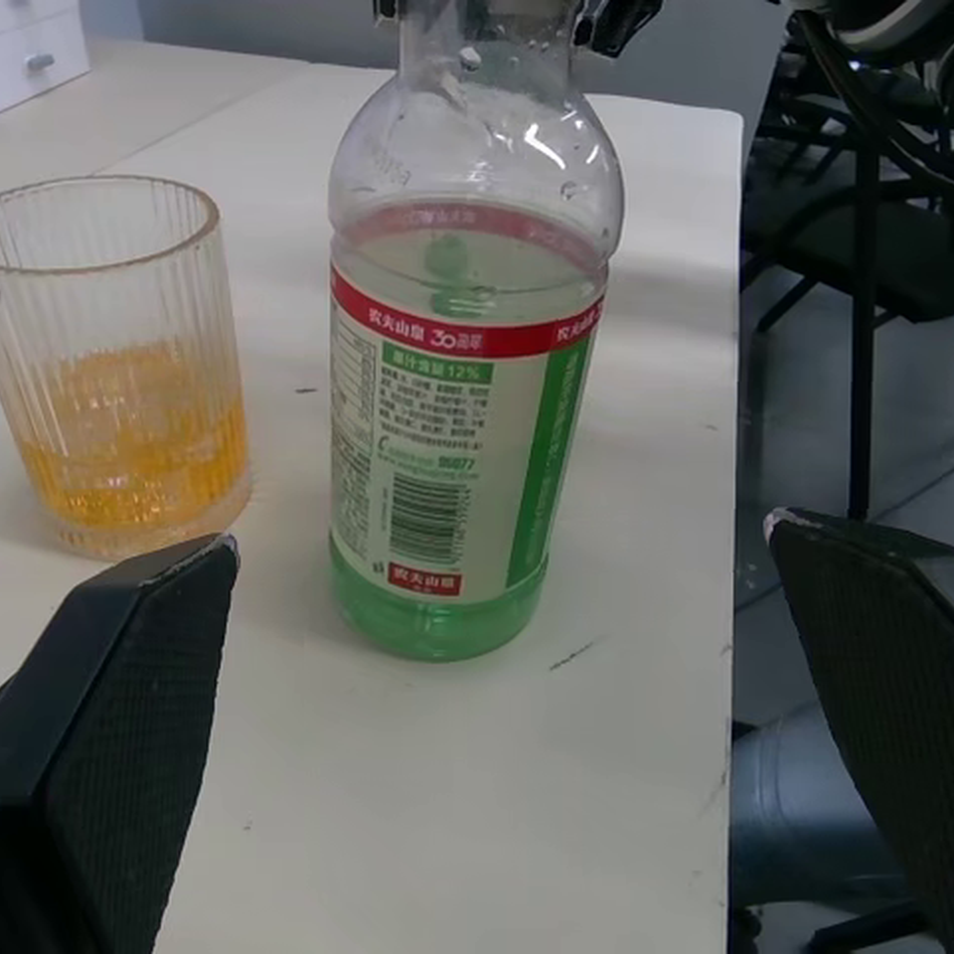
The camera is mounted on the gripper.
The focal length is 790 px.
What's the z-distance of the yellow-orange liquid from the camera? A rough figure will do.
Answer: approximately 22 centimetres
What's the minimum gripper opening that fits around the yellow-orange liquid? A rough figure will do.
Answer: approximately 6 centimetres
